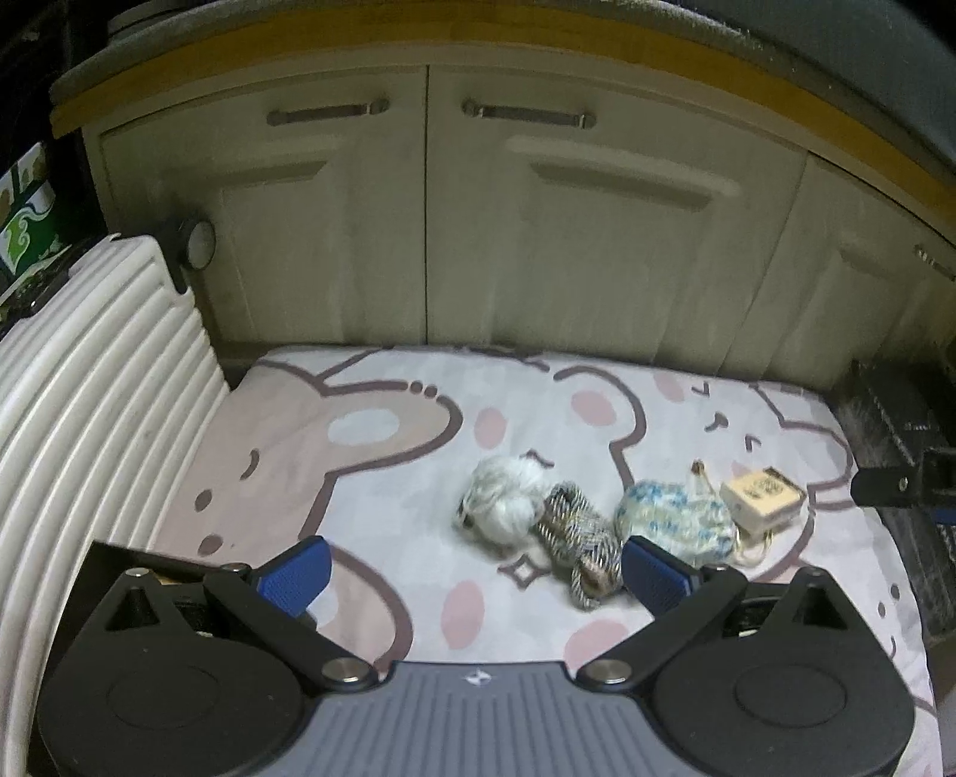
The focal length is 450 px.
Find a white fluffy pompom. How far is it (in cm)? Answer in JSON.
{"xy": [502, 502], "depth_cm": 31.9}
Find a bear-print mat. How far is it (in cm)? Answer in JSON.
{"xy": [389, 478], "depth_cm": 37.6}
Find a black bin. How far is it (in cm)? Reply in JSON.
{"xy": [113, 556], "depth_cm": 21.7}
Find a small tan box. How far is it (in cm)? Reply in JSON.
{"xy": [762, 496], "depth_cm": 34.8}
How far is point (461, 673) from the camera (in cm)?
6.0
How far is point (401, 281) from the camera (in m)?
0.452
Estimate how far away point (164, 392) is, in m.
0.331
